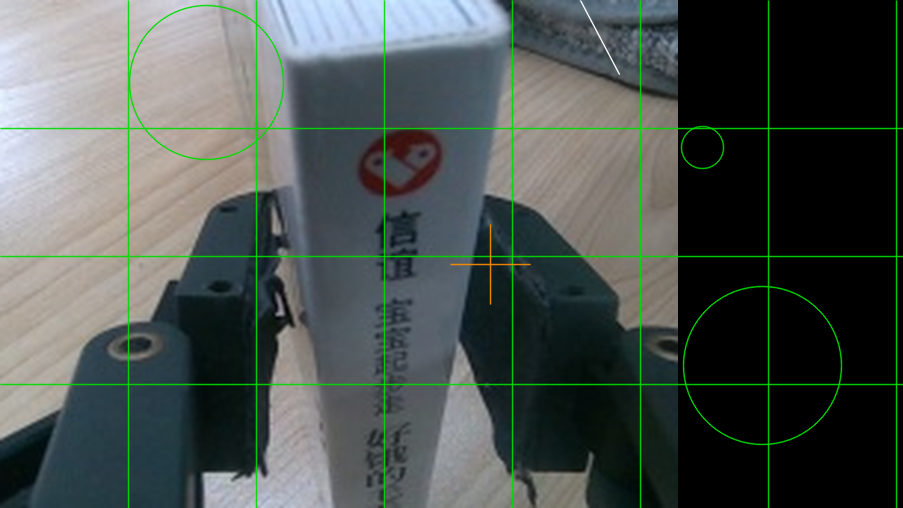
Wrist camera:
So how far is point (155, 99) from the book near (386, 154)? Approx. 220mm.
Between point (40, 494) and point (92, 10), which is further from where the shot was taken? Point (92, 10).
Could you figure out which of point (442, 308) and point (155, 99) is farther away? Point (155, 99).
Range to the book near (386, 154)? Approx. 62mm.
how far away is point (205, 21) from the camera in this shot Approx. 303mm.
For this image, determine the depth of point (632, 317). Approx. 185mm.
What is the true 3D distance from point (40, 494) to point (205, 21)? Approx. 284mm.
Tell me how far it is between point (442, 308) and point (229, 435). Approx. 32mm.
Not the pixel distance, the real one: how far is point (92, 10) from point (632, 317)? Approx. 276mm.
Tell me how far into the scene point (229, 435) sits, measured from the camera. Approx. 84mm.
